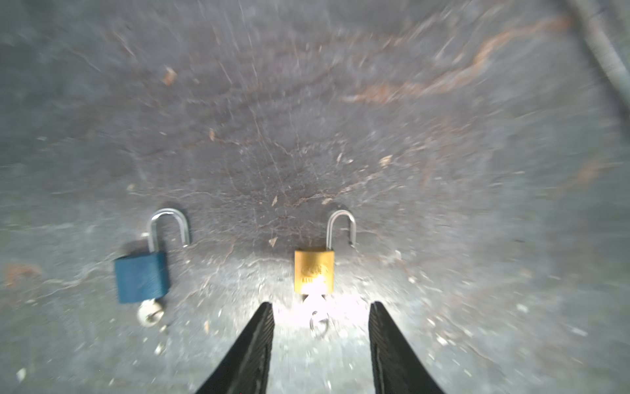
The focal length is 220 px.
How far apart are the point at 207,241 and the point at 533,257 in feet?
0.75

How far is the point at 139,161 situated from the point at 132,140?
0.01 m

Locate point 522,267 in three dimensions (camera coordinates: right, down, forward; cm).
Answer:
(14.8, 5.3, 16.0)

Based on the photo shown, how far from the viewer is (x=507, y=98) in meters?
0.15

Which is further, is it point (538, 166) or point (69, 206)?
point (538, 166)

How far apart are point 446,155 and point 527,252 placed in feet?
0.30

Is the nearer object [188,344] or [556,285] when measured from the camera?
[188,344]

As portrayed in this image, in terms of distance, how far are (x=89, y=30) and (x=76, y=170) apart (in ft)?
0.25

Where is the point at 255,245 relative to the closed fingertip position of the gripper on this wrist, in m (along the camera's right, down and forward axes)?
(-0.040, -0.018, 0.047)

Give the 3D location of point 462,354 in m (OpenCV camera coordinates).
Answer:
(0.103, 0.111, 0.159)

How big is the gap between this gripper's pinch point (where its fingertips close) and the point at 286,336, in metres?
0.07

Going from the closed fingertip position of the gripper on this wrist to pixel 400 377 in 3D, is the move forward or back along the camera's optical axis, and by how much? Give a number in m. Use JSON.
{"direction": "back", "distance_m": 0.032}

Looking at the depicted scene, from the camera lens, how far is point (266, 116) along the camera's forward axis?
0.14m

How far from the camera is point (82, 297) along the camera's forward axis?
0.13 m

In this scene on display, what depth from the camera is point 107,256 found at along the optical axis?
0.13 meters

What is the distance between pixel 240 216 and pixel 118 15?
0.423ft

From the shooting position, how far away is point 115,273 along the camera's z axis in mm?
125

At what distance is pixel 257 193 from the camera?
139mm

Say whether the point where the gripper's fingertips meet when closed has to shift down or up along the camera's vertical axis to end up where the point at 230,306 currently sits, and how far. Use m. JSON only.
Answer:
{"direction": "down", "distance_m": 0.019}

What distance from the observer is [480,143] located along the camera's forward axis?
0.497 feet

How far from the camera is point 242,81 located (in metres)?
0.14

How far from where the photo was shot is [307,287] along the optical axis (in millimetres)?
135

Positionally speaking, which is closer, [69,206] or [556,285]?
[69,206]

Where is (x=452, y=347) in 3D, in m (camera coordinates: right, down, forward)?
(0.096, 0.105, 0.158)

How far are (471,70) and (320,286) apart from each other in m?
0.17
